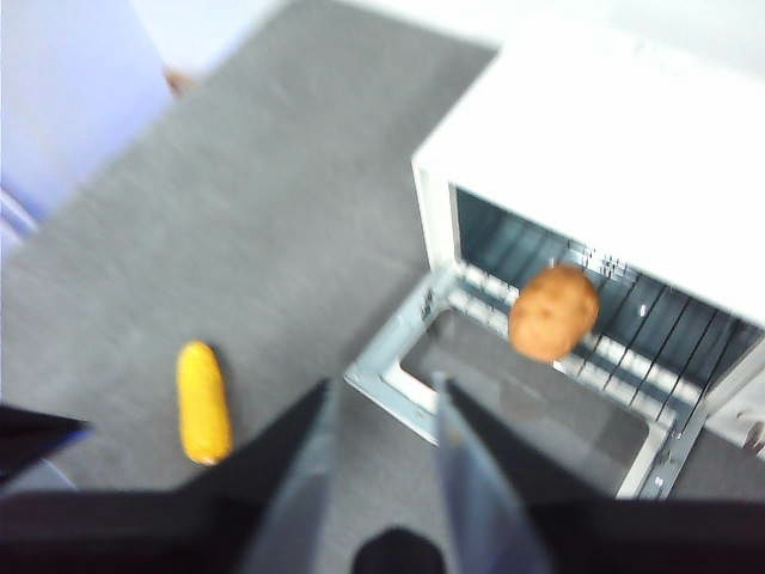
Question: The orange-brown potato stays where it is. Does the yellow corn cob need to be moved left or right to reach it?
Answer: right

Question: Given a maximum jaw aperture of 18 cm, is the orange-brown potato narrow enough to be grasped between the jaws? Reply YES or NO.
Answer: YES

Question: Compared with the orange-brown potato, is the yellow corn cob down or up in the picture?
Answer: down

